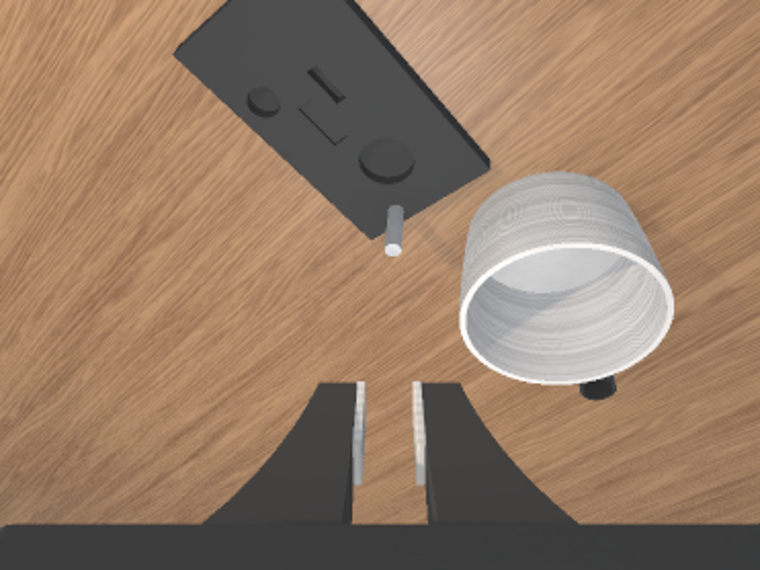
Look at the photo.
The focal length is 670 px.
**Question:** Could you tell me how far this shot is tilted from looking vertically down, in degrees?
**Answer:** 45

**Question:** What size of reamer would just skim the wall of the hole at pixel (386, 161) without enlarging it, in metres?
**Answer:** 0.04

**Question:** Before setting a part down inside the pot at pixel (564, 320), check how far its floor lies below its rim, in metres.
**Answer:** 0.08

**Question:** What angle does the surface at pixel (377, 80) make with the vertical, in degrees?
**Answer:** 90

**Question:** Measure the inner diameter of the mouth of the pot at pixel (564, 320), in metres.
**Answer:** 0.13

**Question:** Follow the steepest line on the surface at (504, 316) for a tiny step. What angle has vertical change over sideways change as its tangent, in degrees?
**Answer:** 84

